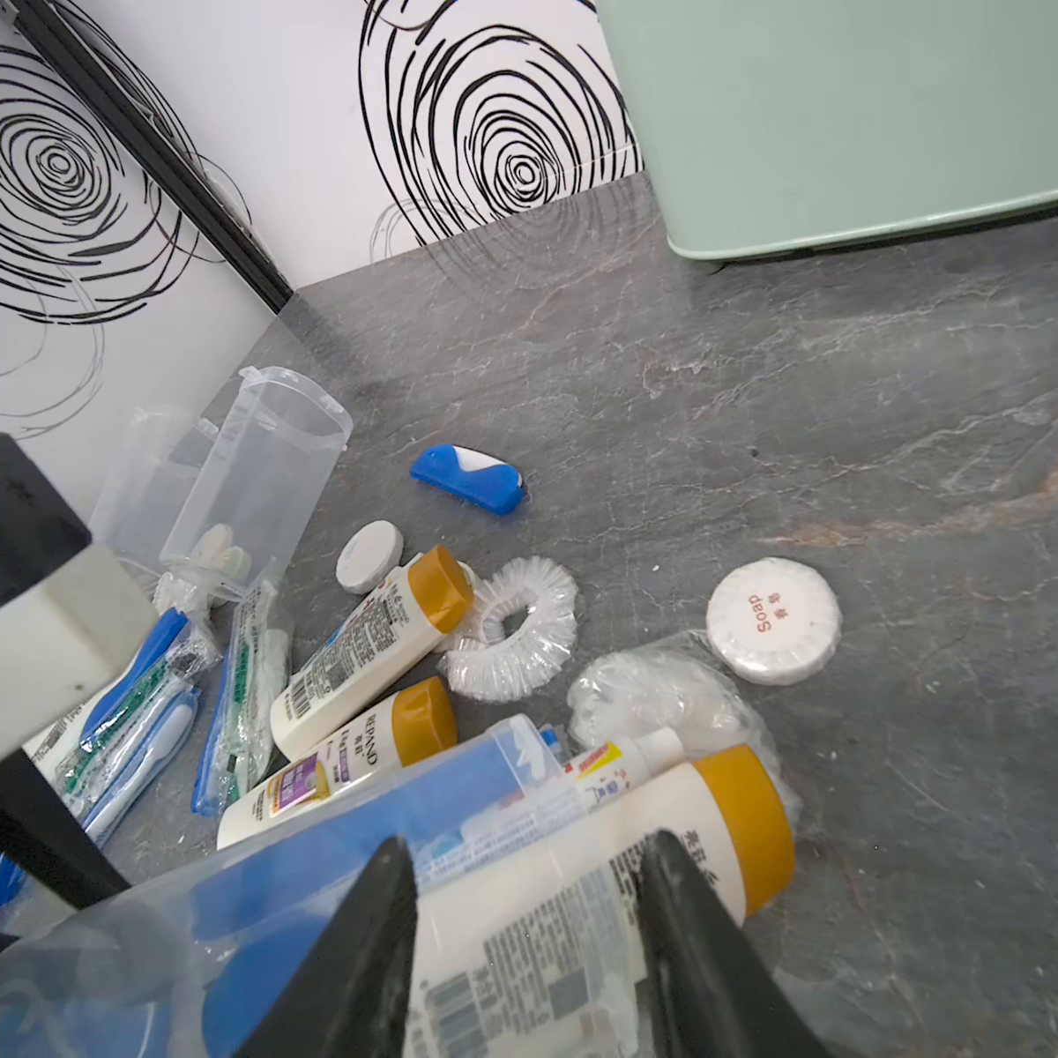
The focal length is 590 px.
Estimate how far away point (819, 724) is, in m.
0.20
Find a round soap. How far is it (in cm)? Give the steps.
Position in the image: (775, 619)
Endpoints: (773, 557), (773, 684)
Size in pixels = 684 - 557 = 127 px
True size: about 4.5 cm
Depth = focal length * true size / size in pixels = 590 * 4.5 / 127 = 20.9 cm
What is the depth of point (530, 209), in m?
0.56
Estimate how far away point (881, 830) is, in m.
0.17
